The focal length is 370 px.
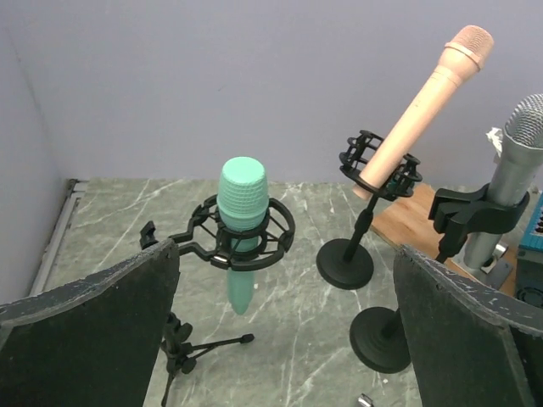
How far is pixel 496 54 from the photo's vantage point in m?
0.67

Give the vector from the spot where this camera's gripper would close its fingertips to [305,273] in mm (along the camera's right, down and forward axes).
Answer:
(56, 110, 521)

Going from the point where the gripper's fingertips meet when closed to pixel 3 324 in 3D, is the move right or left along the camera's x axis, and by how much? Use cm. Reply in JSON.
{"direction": "left", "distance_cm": 5.2}

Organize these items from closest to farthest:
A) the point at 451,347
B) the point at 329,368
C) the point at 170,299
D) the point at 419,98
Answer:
the point at 451,347
the point at 170,299
the point at 419,98
the point at 329,368

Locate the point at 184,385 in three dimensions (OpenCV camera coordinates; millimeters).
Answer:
(-120, 254, 518)

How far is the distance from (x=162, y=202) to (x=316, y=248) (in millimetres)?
323

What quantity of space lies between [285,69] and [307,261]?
1.167 feet

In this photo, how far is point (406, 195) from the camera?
0.43 meters

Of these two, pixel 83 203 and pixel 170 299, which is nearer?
pixel 170 299

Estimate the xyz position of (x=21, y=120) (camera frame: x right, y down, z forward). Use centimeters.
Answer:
(-40.3, -13.4, 62.3)

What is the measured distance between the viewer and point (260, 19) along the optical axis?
0.60 meters

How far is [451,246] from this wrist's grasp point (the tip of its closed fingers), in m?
0.30

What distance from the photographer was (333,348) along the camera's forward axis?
573 mm

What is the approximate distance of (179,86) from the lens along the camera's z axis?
0.67 m

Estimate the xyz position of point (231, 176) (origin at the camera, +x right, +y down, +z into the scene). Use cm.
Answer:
(-3.2, -2.2, 30.3)

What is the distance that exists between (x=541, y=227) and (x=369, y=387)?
0.33 meters

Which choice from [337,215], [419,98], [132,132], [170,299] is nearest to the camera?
[170,299]

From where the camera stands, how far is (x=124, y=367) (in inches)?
4.13

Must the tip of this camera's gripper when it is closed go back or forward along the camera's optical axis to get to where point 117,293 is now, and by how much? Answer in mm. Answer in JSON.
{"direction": "back", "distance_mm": 48}

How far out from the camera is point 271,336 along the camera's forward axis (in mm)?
580

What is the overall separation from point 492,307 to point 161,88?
0.68m

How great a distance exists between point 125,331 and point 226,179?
206mm

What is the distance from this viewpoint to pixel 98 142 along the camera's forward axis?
0.74 m

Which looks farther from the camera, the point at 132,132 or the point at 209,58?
the point at 132,132

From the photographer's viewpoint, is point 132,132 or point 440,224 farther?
point 132,132

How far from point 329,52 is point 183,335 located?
1.692 ft

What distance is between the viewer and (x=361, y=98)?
712 mm
